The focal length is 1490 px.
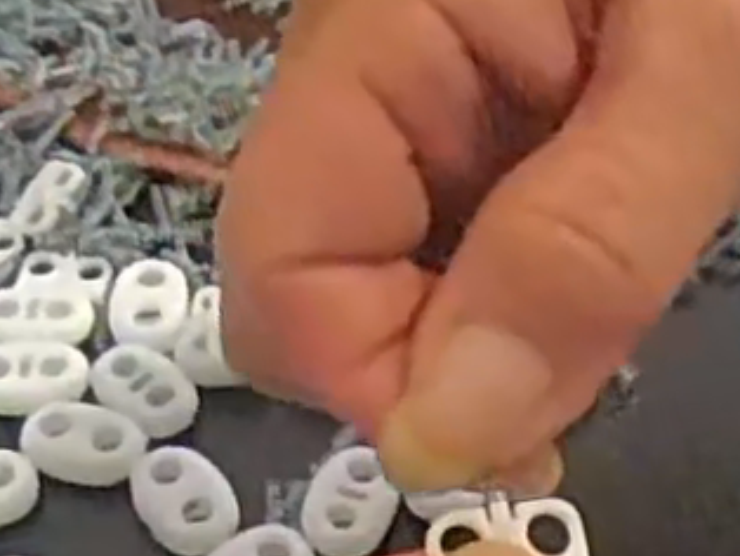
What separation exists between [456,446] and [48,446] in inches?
4.76

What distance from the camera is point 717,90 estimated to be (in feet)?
0.534

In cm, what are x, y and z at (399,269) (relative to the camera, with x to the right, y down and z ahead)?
(0.3, -0.1, 17.4)

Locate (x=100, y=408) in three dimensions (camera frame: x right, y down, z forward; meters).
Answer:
(-0.049, 0.024, 0.273)

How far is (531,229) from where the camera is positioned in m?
0.164

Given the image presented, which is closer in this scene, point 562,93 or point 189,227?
point 562,93

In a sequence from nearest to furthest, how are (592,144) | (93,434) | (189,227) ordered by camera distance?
(592,144) < (93,434) < (189,227)

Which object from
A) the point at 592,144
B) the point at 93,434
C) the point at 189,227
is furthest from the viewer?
the point at 189,227

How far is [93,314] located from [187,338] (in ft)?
0.067

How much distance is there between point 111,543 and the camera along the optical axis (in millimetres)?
260

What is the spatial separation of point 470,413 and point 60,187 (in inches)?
6.74

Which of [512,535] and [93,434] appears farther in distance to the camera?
[93,434]

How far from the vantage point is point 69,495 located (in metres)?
0.266

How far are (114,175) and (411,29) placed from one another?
163mm

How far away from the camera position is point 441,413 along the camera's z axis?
168mm

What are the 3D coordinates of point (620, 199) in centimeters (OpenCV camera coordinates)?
(2.8, -0.9, 16.3)

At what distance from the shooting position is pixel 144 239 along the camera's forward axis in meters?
0.311

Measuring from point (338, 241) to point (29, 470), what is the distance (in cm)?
11.5

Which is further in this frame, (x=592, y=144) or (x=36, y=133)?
(x=36, y=133)

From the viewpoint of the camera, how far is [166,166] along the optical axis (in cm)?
32.2

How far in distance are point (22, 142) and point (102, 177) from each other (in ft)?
0.078

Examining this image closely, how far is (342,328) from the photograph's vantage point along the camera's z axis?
6.87 inches

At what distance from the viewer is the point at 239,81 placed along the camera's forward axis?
334mm
